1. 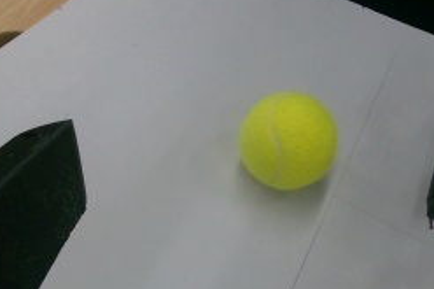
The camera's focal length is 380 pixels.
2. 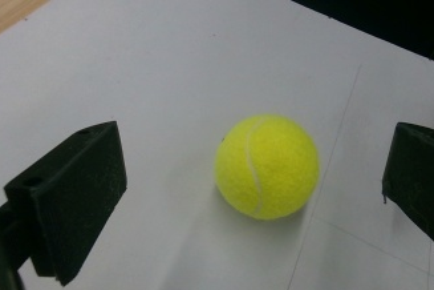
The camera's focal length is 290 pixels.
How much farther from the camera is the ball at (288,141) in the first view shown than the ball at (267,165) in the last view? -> 0.075 meters
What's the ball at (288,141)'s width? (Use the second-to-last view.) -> 0.063 meters
